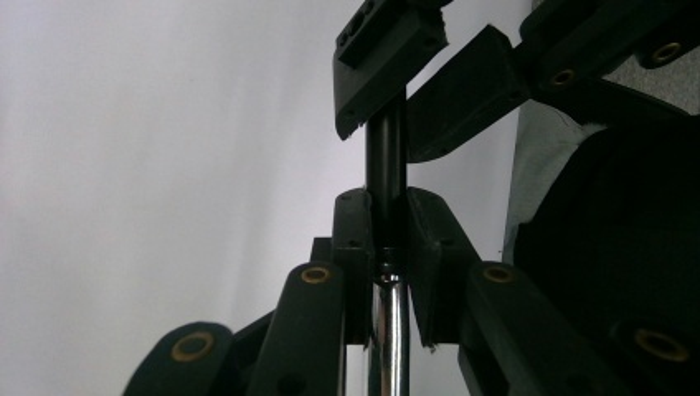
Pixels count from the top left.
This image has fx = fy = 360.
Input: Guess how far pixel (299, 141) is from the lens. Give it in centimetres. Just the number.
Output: 20.6
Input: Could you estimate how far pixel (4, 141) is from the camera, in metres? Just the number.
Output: 0.194
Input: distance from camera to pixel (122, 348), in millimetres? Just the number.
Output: 184
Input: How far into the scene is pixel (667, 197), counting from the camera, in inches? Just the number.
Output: 9.4
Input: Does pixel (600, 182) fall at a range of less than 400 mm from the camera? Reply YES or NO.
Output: YES
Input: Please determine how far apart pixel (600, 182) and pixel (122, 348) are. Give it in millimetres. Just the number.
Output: 343
